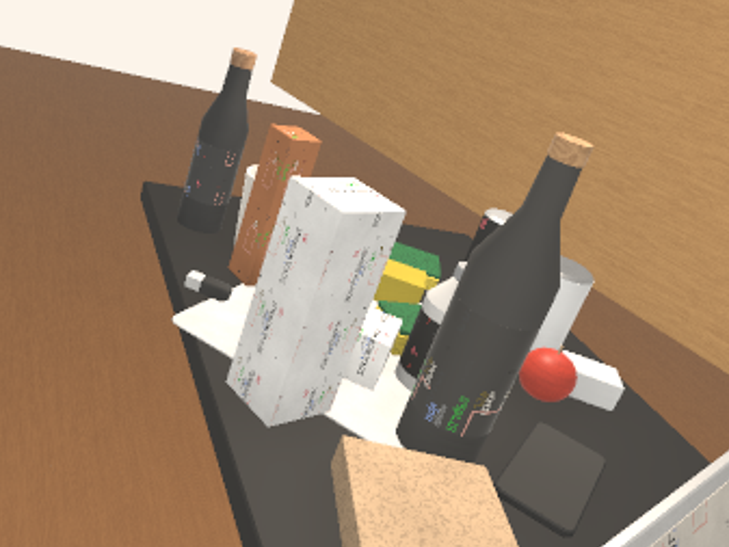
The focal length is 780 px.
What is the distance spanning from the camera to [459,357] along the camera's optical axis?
66.6 centimetres

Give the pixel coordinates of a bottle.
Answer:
(494, 316)

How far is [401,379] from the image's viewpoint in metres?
0.815

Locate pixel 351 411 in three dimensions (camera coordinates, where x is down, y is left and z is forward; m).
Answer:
(0.129, 0.014, 0.737)

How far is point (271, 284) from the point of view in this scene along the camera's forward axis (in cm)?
65.4

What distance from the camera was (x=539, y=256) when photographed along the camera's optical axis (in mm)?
634

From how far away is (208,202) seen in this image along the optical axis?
0.968 metres

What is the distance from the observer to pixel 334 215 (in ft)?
1.961

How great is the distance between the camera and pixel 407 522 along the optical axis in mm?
580

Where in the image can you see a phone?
[550, 478]

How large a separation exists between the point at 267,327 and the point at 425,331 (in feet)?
0.625

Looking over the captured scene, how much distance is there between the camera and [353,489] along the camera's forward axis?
591 mm

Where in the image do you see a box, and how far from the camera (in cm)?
(429,541), 57.0 cm

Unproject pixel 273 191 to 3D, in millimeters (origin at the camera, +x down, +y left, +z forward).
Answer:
(-90, 100, 846)
